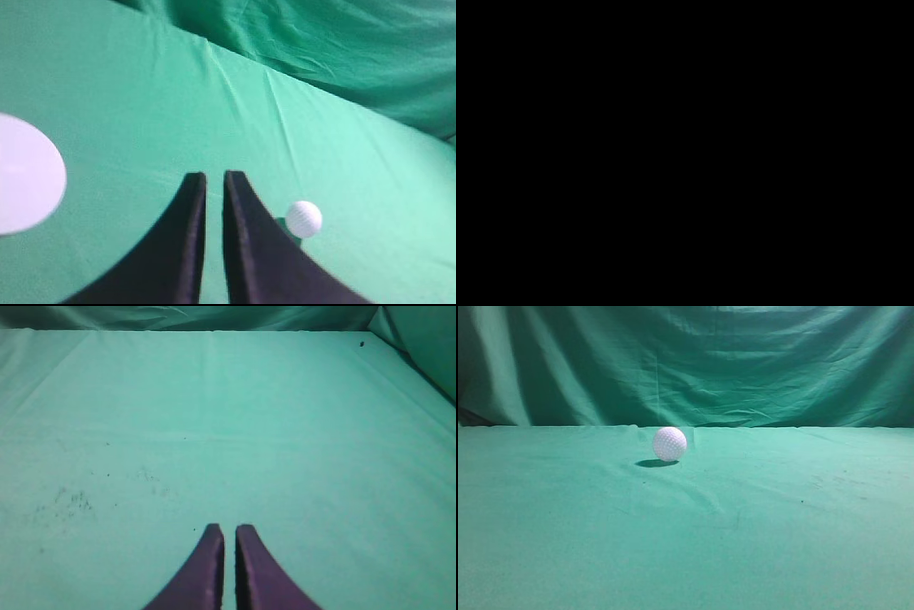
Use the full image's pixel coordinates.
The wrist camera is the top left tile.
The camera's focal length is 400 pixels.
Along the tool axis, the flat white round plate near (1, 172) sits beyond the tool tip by 18.7 cm.
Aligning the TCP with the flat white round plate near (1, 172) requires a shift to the left.
